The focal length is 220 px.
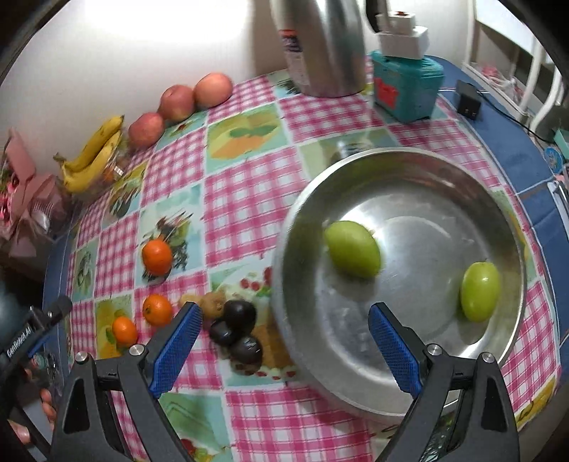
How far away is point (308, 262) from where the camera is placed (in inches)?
7.12

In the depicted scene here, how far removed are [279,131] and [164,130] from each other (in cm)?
26.7

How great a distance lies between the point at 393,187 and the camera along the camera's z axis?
0.622 feet

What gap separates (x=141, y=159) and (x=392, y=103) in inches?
17.43

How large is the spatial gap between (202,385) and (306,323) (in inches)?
4.90

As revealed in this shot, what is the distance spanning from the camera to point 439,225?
0.170 meters

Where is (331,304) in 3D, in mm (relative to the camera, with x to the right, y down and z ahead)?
(39, 50, 172)

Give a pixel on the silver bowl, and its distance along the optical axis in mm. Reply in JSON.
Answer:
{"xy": [408, 170], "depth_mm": 178}

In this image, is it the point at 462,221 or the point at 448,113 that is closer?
the point at 462,221

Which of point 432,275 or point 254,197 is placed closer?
point 432,275

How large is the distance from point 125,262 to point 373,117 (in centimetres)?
39.6

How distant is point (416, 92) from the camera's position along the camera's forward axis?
0.558ft

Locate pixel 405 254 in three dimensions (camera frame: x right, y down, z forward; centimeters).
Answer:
(10.7, 0.9, 17.1)

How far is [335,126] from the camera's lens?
24.0 centimetres

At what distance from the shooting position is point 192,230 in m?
0.236

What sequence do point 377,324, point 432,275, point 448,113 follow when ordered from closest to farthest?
1. point 377,324
2. point 432,275
3. point 448,113

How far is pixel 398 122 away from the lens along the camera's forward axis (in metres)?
0.223

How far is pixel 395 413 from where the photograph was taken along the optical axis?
102 millimetres
